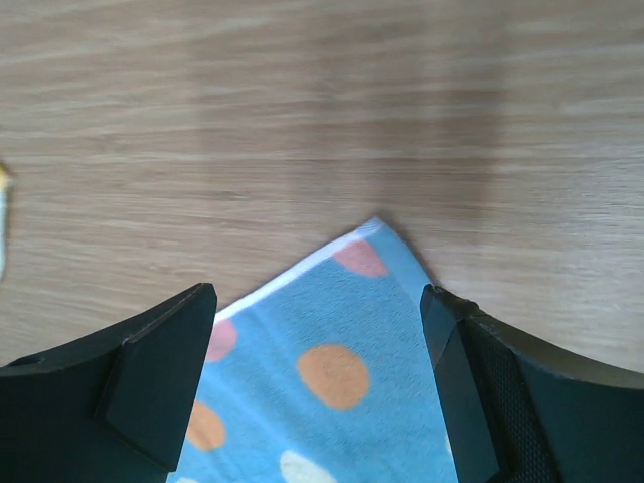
> Looking at this photo, what's the depth of point (216, 215)?
0.229 meters
> From the camera, how far is point (87, 105)?
0.237 meters
> From the camera's point of view, is point (91, 216) more than 0.5 meters away? Return a boolean.
false
